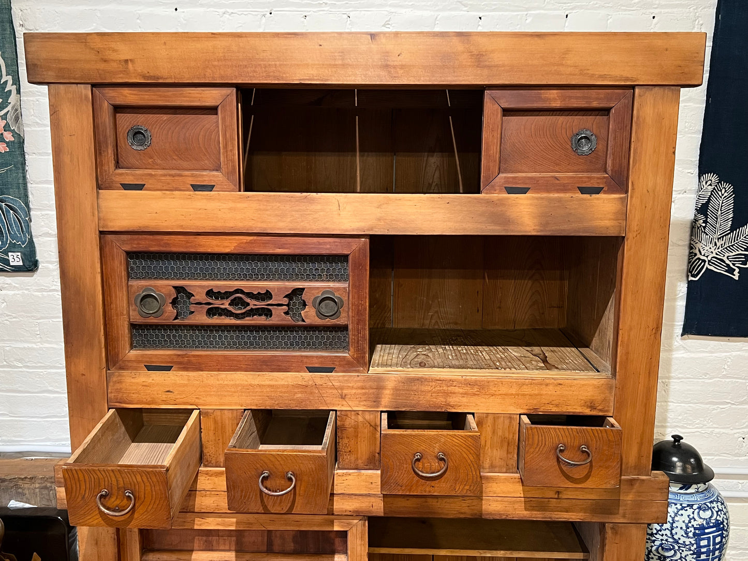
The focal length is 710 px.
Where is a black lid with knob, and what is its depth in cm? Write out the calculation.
Location: (680, 461)
Edge pixels: (654, 447), (711, 480)
Apparent size = sqrt((711 - 654)**2 + (480 - 447)**2) = 66 px
Physical size ~ 15.4 cm
Depth = focal length * physical size / apparent size = 710 * 15.4 / 66 = 165.7 cm
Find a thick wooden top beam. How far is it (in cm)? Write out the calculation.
Location: (369, 58)
Edge pixels: (29, 58), (699, 63)
Apparent size = sqrt((699 - 29)**2 + (63 - 58)**2) = 670 px
Physical size ~ 127.3 cm
Depth = focal length * physical size / apparent size = 710 * 127.3 / 670 = 134.9 cm
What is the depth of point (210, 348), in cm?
147.8
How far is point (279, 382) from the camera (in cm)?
145.5
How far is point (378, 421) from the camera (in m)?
1.466
